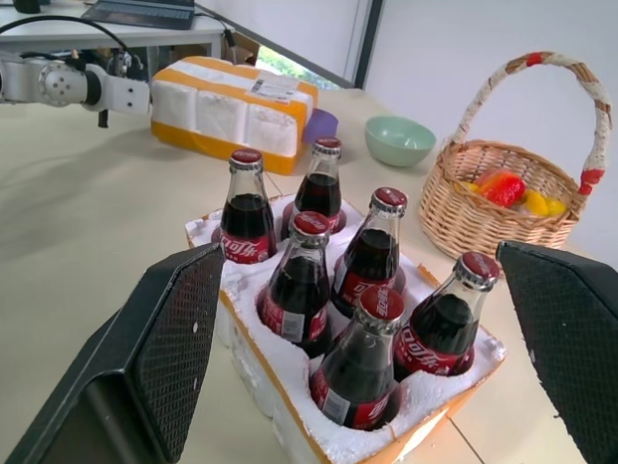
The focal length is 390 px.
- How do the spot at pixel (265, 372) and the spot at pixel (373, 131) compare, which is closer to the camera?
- The spot at pixel (265, 372).
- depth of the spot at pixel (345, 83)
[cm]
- Approx. 120.4 centimetres.
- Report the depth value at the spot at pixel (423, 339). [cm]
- Approx. 28.2 centimetres.
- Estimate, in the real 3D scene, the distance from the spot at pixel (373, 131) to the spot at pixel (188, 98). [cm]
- Approx. 32.9 centimetres.
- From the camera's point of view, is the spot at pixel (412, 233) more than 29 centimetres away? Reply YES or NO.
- YES.
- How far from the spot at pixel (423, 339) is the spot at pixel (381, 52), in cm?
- Approx. 96.2 centimetres.
